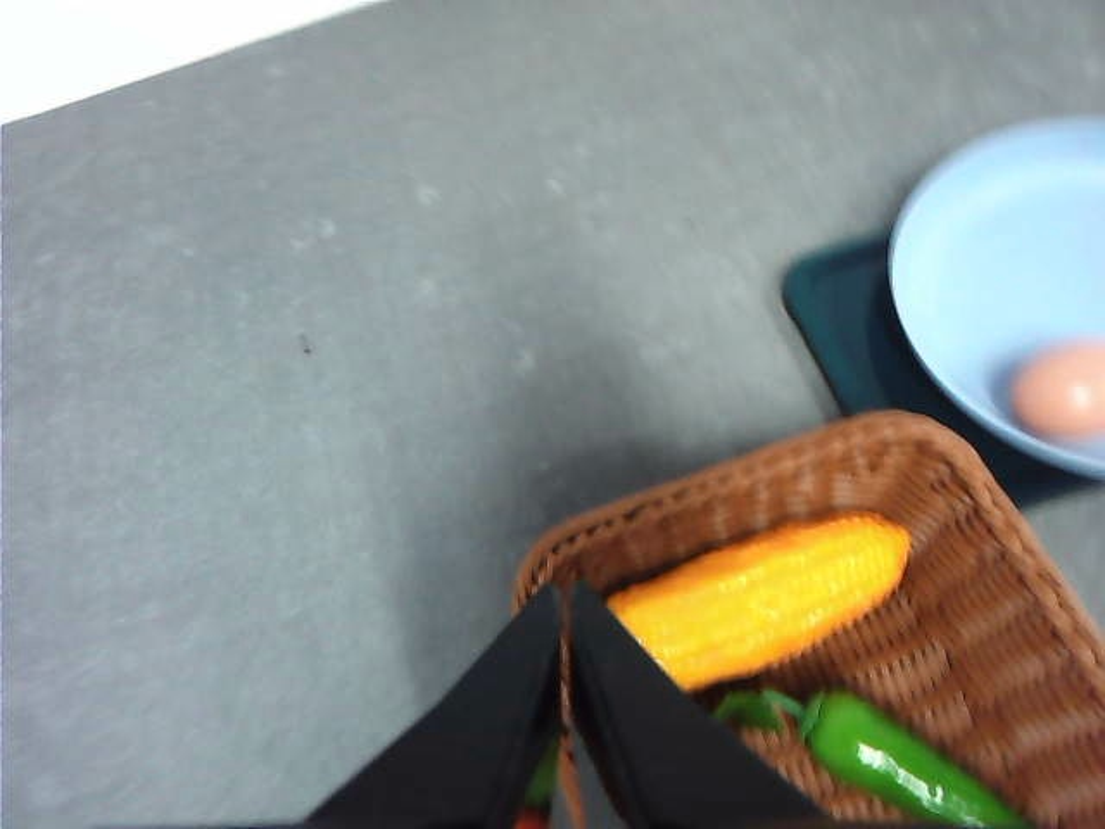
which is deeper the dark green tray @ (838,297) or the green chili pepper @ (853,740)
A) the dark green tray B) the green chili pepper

A)

